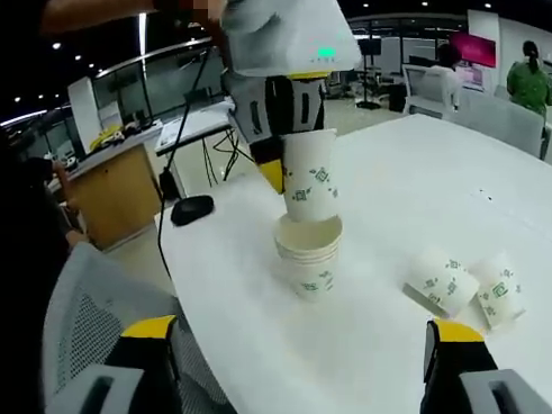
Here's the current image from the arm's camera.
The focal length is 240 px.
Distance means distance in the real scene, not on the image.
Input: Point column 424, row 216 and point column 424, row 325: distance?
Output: Best guess: 22.1 cm.
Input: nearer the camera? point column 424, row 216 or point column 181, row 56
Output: Point column 424, row 216 is closer to the camera.
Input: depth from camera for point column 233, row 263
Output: Its depth is about 35.5 cm.
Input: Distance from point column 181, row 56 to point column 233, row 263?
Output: Roughly 613.2 cm in a straight line.
